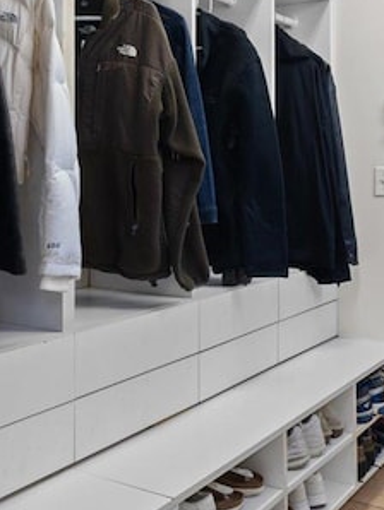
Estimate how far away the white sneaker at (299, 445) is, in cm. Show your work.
Opposite edges: (296, 426), (298, 469)
Actual span across the view ≈ 13.3 cm
Span in pixels = √((298 - 296)² + (469 - 426)²) = 43 px
Focal length ≈ 710 px
Depth = focal length × actual span / span in pixels = 710 × 13.3 / 43 = 219.6 cm
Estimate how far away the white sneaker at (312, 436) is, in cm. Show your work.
Opposite edges: (308, 416), (318, 456)
Actual span across the view ≈ 12.8 cm
Span in pixels = √((318 - 308)² + (456 - 416)²) = 41 px
Depth = focal length × actual span / span in pixels = 710 × 12.8 / 41 = 221.7 cm
